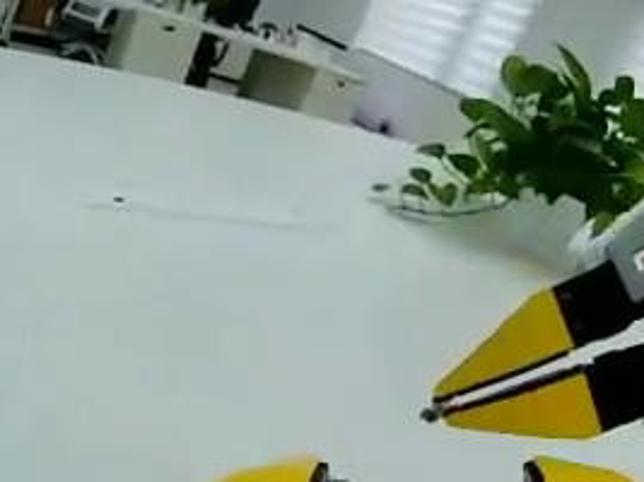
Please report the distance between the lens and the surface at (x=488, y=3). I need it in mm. Roughly 3065 mm from the viewpoint.
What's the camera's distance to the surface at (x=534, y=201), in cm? It's about 75.8 cm away.
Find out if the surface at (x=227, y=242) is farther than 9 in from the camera yep
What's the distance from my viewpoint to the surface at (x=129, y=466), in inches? About 8.5 in from the camera.
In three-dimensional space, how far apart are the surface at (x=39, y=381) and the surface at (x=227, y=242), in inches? About 9.8 in.
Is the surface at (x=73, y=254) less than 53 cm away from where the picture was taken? yep
